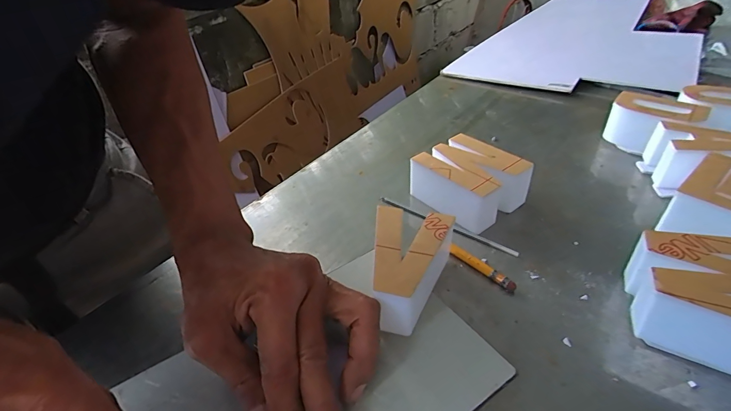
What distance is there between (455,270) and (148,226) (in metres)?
0.33

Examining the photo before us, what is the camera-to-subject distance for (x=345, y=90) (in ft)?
4.75

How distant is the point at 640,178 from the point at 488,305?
24.5cm

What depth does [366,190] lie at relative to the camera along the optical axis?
39.3cm

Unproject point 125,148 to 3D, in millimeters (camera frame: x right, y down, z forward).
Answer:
(-270, -64, 431)

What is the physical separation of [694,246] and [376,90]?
1479 millimetres

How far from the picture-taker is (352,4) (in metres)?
1.38

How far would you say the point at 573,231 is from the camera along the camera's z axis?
33.0 cm

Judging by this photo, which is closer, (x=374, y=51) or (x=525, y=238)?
(x=525, y=238)

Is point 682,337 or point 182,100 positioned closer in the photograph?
point 682,337

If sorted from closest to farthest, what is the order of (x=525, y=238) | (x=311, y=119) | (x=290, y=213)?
(x=525, y=238), (x=290, y=213), (x=311, y=119)

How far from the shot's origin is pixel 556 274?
29.2 cm

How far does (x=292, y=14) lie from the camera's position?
3.821ft

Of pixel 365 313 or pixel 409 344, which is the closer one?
pixel 365 313

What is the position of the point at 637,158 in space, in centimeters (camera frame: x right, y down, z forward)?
(28.9, -5.0, 40.6)

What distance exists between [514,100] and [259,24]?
33.01 inches

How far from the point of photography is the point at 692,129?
35.2 centimetres

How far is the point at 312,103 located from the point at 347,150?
91.9cm

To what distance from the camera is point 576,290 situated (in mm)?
277

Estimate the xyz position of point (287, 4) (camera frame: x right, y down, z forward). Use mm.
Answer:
(-234, -601, 1146)

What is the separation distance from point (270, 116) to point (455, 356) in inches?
42.62

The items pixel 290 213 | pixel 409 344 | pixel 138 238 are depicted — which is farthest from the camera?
pixel 138 238

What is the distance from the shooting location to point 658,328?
0.761ft
